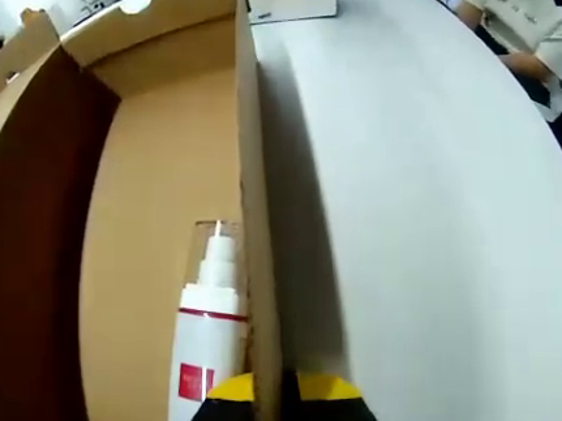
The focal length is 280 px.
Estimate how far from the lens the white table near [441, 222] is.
5.7 inches
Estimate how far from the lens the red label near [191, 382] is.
3.5 inches
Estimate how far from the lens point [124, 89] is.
8.2 inches
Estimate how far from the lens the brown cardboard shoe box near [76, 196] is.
6.5 inches
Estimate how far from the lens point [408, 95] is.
7.5 inches
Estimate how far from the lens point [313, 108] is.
7.3 inches
